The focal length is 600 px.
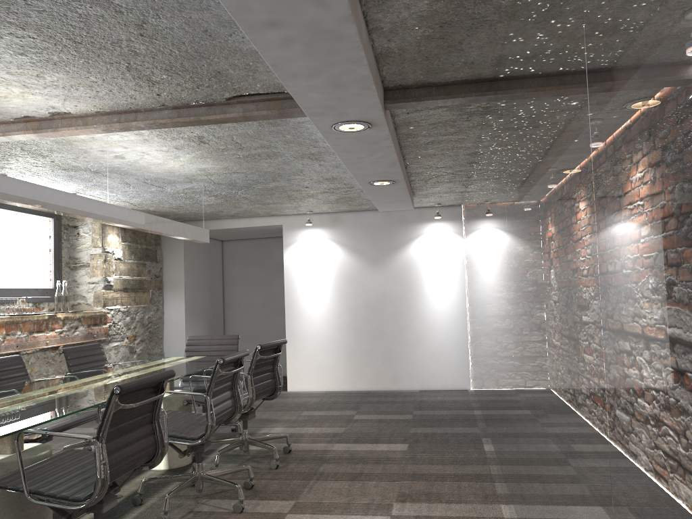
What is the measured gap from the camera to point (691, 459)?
2.45 ft

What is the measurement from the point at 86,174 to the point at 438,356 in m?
4.28

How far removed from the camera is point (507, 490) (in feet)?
10.2

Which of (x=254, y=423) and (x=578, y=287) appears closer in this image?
(x=578, y=287)

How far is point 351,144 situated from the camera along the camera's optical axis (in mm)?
3460

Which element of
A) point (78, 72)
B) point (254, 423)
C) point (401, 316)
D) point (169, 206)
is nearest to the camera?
point (78, 72)

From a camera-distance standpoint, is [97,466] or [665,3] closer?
[665,3]

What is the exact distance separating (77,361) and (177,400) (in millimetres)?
848

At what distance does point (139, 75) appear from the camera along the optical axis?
266 cm

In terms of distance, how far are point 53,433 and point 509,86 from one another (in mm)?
2179

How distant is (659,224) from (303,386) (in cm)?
667

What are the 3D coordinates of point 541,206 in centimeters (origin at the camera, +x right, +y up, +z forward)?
(57, 15, 173)

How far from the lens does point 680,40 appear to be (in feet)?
2.39

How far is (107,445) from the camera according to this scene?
7.65ft

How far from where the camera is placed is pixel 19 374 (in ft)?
12.4

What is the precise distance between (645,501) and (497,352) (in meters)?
2.42

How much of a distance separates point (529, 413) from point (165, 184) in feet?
12.9

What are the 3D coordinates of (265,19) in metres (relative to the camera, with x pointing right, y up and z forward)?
(-0.25, 0.75, 1.87)

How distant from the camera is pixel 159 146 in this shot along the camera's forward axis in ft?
12.8

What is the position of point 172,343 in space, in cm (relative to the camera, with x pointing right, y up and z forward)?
(-217, -105, 751)

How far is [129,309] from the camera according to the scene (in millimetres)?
6709

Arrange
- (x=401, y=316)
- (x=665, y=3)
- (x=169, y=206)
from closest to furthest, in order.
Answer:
1. (x=665, y=3)
2. (x=169, y=206)
3. (x=401, y=316)

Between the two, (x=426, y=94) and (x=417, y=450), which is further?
(x=417, y=450)
